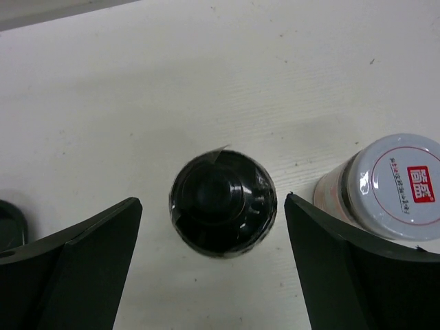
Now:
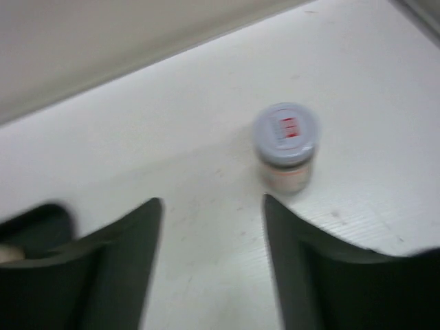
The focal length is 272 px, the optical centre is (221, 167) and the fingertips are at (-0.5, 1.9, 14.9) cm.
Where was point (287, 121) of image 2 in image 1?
[417, 171]
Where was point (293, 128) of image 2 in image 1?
[427, 186]
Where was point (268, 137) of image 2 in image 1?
[386, 193]
